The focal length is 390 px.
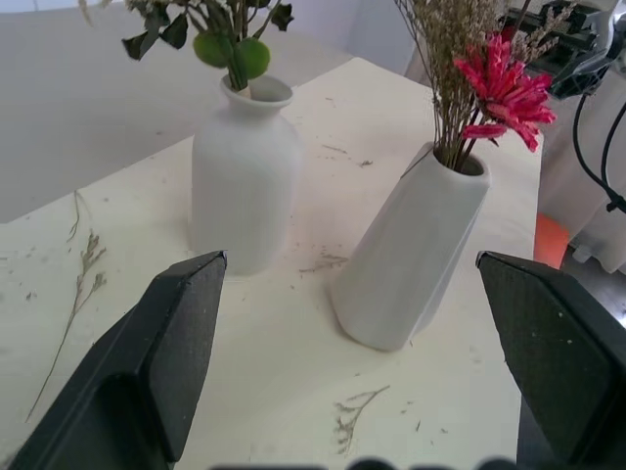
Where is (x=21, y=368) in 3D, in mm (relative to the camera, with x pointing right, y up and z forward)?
(-168, -75, 217)

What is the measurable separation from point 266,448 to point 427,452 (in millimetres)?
100

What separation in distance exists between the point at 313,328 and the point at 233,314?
0.059 m

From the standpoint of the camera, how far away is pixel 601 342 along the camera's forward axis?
0.201 feet

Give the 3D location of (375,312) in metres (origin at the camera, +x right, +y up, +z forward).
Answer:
(0.041, -0.050, 0.257)

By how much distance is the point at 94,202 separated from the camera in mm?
319

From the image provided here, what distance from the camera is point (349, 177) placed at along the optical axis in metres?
0.436

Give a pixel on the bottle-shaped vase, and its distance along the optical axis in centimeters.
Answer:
[245, 171], 24.0 centimeters

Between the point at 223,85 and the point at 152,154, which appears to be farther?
the point at 152,154

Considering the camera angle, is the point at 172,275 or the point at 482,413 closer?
the point at 172,275

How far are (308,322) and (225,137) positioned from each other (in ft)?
0.469

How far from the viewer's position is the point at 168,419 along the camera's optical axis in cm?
6.5

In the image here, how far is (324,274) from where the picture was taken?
0.322m

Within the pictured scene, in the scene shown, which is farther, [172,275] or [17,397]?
[17,397]

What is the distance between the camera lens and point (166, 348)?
6.5cm

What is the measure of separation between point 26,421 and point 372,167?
0.390m

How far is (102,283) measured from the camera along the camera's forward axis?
268 mm

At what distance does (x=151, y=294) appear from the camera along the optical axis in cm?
7.3
